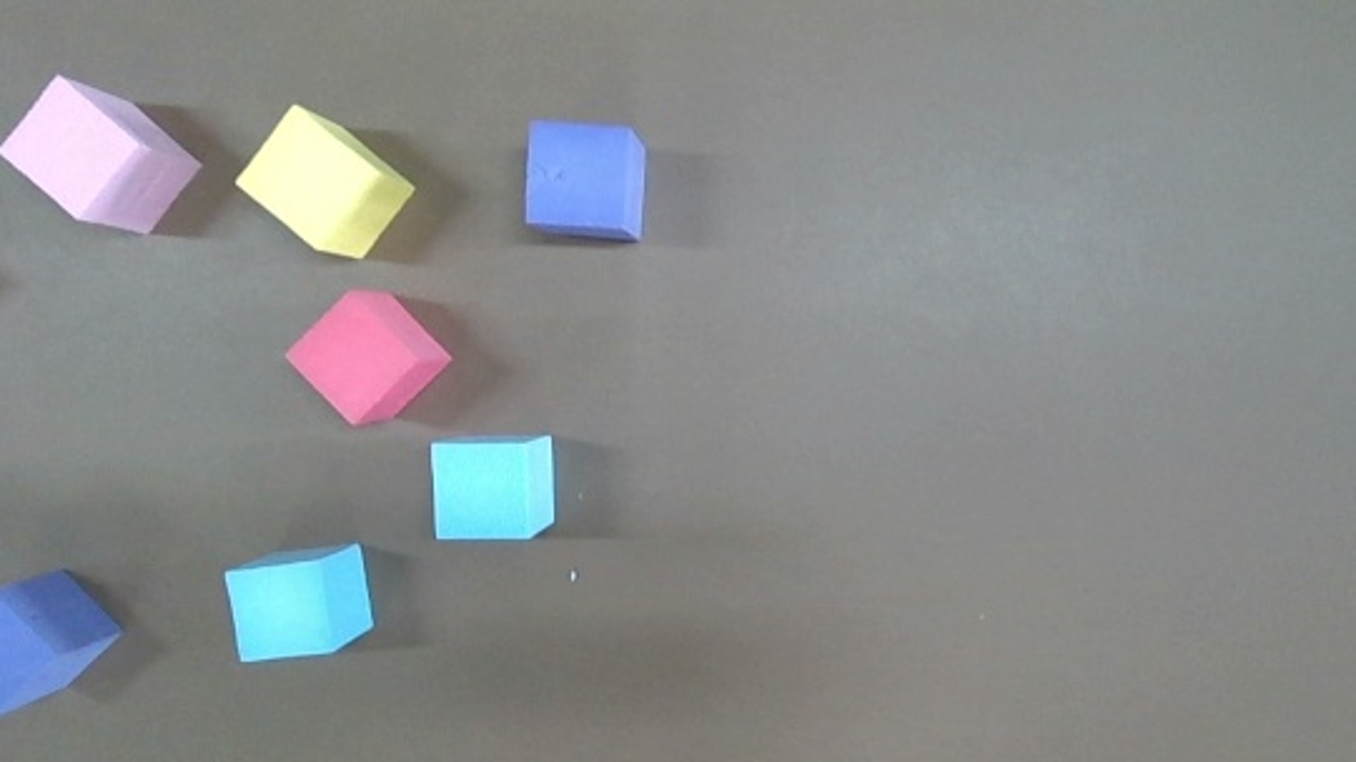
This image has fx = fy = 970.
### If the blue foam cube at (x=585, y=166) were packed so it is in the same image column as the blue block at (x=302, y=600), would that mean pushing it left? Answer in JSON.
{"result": "yes"}

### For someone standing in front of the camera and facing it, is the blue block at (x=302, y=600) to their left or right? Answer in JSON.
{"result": "right"}

